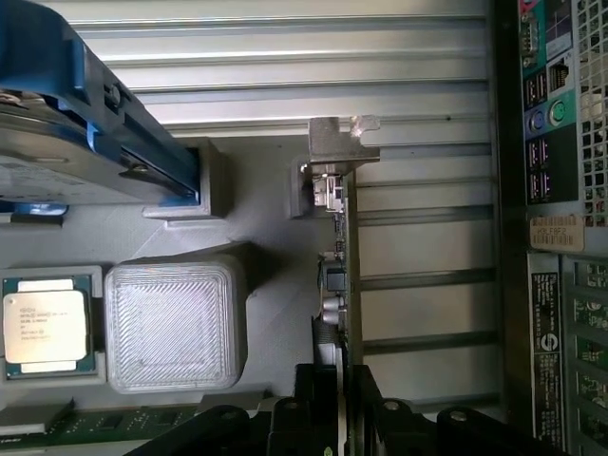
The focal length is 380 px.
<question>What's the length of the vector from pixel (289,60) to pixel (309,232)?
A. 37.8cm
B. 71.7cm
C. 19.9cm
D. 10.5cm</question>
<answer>D</answer>
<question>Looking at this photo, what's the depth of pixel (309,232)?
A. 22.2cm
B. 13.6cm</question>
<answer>A</answer>
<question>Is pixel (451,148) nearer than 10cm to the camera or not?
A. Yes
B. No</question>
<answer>B</answer>
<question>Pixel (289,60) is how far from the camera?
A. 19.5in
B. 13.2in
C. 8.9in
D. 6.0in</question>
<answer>C</answer>
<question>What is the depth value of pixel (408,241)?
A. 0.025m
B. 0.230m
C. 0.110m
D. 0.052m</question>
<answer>B</answer>
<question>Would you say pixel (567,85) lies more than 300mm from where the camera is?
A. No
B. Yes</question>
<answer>A</answer>
